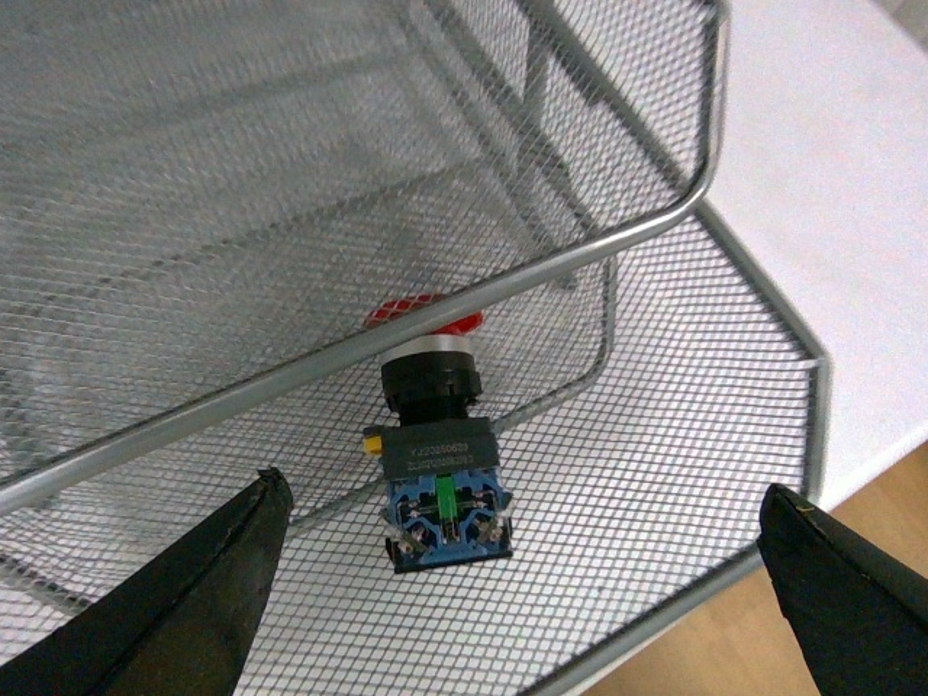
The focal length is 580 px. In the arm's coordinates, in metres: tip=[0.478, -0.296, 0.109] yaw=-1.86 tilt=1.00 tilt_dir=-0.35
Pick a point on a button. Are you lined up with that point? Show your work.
Button: pixel (437, 479)
Spot straight below the gripper: (464, 541)
Error right in the picture ≈ -0.008 m
Error up in the picture ≈ 0.016 m
Picture right, in the arm's axes = (cos(yaw), sin(yaw)) = (cos(-1.86), sin(-1.86)) = (-0.285, -0.958)
Picture up, in the arm's axes = (-sin(yaw), cos(yaw)) = (0.958, -0.285)
Move = error right × picture right + error up × picture up = -0.008 × (-0.285, -0.958) + 0.016 × (0.958, -0.285) = (0.018, 0.003) m
Goal = tip + move = (0.478, -0.296) + (0.018, 0.003) = (0.496, -0.293) m
Distance to move = √(0.018² + 0.003²) = 0.018 m
Lined up (within 0.02 m)? 0.018 < 0.02, so yes
